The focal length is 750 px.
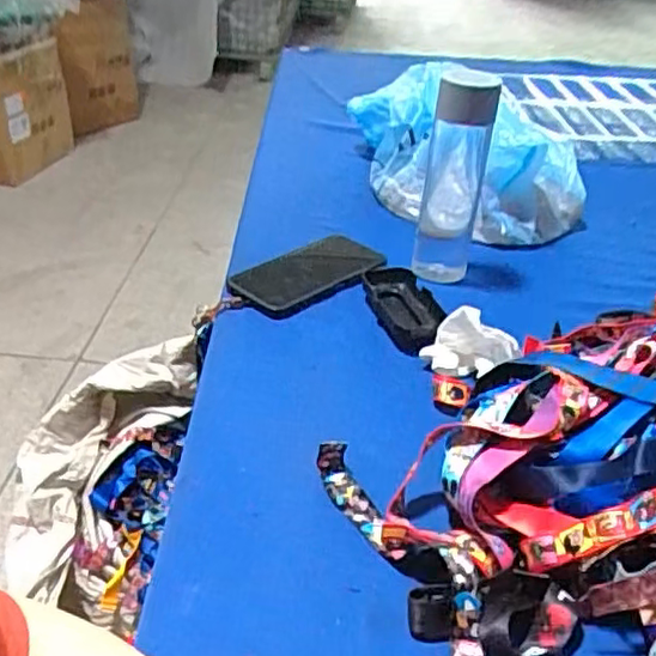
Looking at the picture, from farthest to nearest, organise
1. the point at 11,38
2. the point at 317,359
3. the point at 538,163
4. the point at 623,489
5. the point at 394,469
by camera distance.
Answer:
the point at 11,38 > the point at 538,163 > the point at 317,359 > the point at 394,469 > the point at 623,489

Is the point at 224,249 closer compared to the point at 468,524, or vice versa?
the point at 468,524

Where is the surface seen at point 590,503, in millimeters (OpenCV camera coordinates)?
(155, 104, 443)

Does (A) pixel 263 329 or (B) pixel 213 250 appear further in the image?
(B) pixel 213 250

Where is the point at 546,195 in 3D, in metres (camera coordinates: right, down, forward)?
(0.250, -0.151, 0.880)

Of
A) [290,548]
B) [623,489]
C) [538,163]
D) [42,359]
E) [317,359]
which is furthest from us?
[42,359]

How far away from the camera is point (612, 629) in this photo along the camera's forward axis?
43.7 centimetres

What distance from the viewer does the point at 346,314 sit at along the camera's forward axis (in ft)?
2.358

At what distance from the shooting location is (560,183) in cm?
90.9

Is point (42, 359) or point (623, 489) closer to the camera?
point (623, 489)

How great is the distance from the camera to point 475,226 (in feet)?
2.845

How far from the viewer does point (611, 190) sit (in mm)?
1044

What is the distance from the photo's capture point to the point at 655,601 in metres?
0.409

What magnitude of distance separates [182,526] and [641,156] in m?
0.946

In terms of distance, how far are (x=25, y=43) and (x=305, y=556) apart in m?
2.451

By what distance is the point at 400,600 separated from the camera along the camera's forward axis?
0.443 m

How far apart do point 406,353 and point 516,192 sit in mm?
288

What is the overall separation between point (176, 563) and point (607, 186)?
2.731 ft

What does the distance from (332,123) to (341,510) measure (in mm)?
816

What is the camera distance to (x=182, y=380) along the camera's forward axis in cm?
113.7

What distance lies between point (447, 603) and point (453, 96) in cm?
44.9

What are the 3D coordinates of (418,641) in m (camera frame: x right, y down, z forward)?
(0.051, 0.178, 0.420)

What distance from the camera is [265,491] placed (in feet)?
1.687
